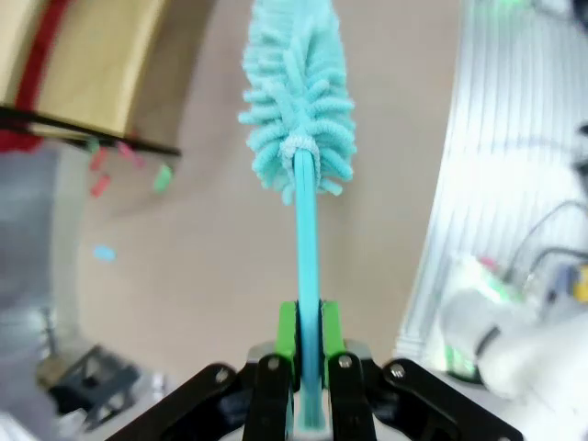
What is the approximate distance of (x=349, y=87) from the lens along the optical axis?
463 millimetres

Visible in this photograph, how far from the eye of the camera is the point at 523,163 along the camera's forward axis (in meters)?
0.556

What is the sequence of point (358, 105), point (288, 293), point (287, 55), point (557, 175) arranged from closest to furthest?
point (287, 55) < point (358, 105) < point (288, 293) < point (557, 175)

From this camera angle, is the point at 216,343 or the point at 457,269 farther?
the point at 457,269

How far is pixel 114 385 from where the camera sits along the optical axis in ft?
4.675

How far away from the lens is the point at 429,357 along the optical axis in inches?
23.90

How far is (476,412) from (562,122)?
74.4cm

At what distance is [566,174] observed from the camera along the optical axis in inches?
21.27

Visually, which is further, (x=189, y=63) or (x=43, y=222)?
(x=43, y=222)

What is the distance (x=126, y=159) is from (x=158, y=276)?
21.1 centimetres

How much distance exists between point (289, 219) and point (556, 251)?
1.833 feet

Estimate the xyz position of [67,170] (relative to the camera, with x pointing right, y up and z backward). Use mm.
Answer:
(-1334, 325, -1576)

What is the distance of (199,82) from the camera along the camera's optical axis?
19.41 inches

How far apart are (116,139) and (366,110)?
342 millimetres

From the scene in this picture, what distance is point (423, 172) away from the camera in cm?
45.7

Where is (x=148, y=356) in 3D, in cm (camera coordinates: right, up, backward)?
(-28.3, -24.3, -54.9)

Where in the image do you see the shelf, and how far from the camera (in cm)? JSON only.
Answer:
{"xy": [84, 74], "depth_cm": 34.9}

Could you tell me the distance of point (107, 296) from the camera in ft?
1.803
